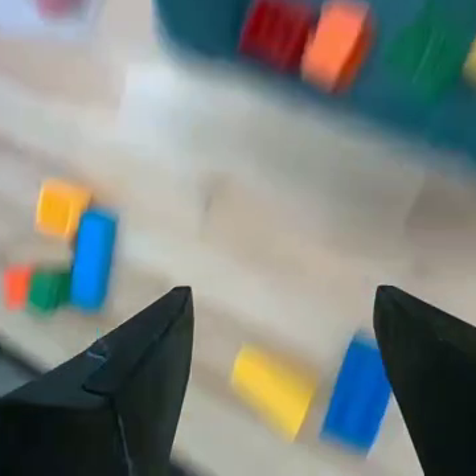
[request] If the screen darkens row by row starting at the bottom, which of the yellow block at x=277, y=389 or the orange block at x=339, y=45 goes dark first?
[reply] The yellow block.
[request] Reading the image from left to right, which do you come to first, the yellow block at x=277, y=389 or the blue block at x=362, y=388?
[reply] The yellow block.
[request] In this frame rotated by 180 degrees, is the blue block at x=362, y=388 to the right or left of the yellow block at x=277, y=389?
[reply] Left.
